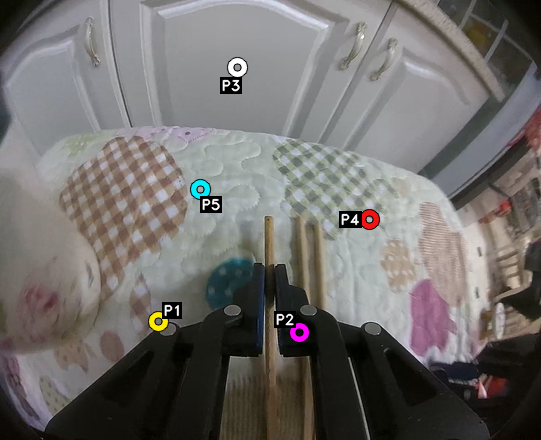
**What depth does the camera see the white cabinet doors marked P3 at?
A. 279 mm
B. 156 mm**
A.

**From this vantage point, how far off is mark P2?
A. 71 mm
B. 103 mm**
A.

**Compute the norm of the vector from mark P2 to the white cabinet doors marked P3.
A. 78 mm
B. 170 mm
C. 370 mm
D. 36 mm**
C.

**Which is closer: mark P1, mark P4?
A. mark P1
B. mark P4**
A.

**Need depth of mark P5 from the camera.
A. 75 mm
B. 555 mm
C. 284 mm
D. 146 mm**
D.

